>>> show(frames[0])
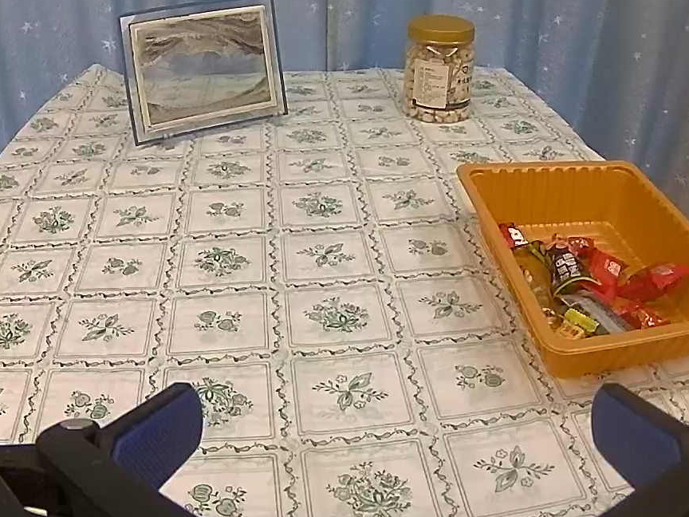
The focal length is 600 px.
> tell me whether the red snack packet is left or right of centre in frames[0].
right
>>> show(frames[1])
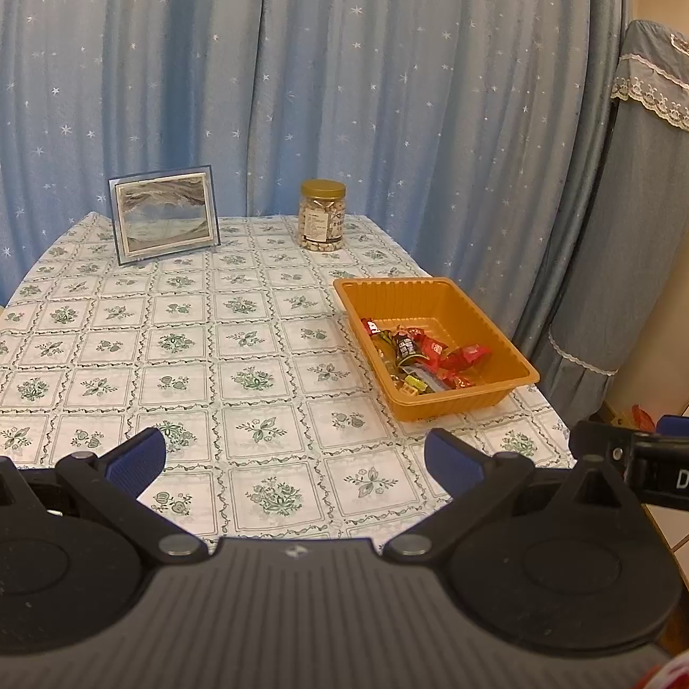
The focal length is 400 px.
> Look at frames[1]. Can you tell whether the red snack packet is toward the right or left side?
right
